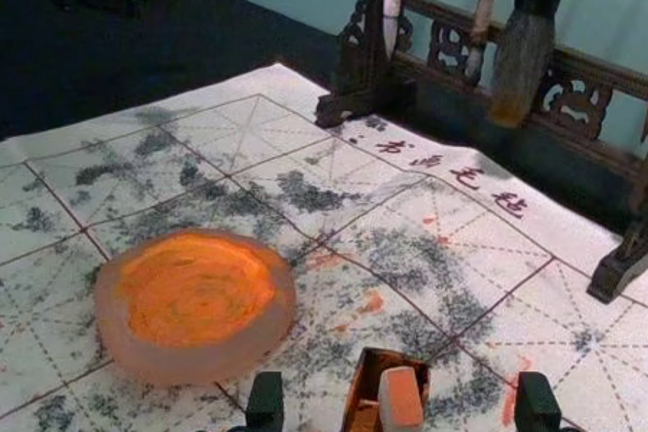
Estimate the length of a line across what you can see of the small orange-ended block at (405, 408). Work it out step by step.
Physical span ≈ 1.2 cm
Endpoints: (381, 410), (421, 407)
Span in pixels = √((421 − 381)² + (410 − 407)²) = 40 px
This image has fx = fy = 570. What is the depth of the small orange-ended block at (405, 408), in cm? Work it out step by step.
Distance from the camera = focal length × physical span / span in pixels = 570 × 1.2 / 40 = 17.1 cm
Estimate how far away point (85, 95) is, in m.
0.477
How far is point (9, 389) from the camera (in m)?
0.241
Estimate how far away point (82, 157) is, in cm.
39.6
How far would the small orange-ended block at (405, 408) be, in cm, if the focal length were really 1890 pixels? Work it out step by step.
Distance from the camera = focal length × physical span / span in pixels = 1890 × 1.2 / 40 = 56.7 cm
